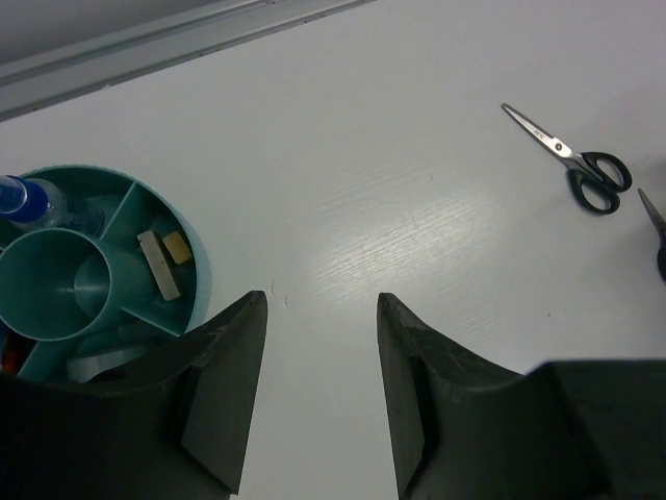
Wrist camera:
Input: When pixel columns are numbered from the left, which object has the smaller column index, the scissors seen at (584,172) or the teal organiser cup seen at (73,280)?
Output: The teal organiser cup.
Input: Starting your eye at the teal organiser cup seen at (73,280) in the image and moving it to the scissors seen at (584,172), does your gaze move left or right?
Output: Right.
